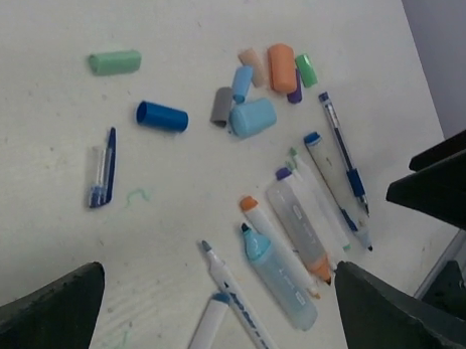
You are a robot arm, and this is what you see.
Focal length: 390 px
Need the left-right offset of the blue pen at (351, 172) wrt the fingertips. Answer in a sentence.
The off-center distance of the blue pen at (351, 172) from the gripper centerline is 12.2 cm right.

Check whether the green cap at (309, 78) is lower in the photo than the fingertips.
No.

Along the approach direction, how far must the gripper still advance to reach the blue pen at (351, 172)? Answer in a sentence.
In the gripper's forward direction, the gap from the tips to the blue pen at (351, 172) measures 21.2 cm.

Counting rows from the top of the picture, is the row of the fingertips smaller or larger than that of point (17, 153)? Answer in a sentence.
The row number is larger for the fingertips.

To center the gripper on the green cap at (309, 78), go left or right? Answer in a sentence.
Relative to my fingers, the green cap at (309, 78) is on my right.

